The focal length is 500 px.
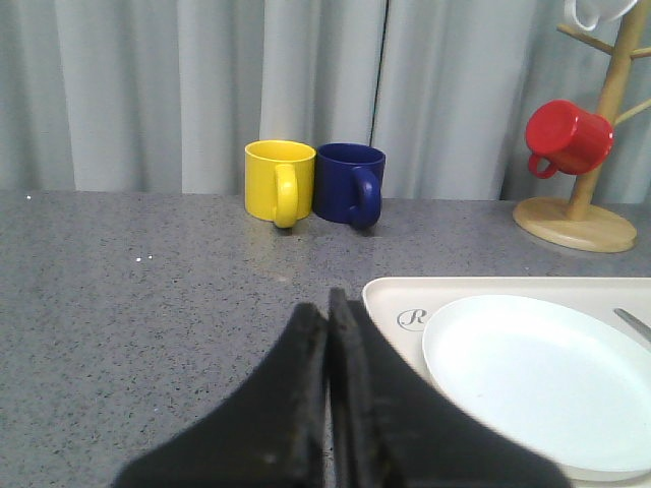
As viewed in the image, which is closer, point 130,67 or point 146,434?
point 146,434

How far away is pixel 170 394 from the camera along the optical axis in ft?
1.14

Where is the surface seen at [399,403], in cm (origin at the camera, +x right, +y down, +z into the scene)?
(1.1, 2.7, 7.5)

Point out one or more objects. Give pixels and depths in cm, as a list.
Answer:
- plate (539,376): 38.8 cm

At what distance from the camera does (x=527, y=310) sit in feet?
1.48

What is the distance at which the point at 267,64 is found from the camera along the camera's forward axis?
2.040ft

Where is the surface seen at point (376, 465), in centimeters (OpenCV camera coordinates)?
(0.7, 3.3, 6.8)

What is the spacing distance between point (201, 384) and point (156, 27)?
45.7 centimetres

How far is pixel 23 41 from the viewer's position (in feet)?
2.02

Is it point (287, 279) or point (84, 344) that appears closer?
point (84, 344)

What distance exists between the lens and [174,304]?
447 mm

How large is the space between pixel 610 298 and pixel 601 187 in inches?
12.85

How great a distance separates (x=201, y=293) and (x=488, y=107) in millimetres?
453

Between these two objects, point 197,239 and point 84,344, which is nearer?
point 84,344

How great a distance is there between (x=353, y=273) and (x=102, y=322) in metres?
0.24

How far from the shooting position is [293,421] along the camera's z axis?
6.9 cm

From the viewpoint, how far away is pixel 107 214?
2.006 ft

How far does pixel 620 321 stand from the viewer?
1.521 feet
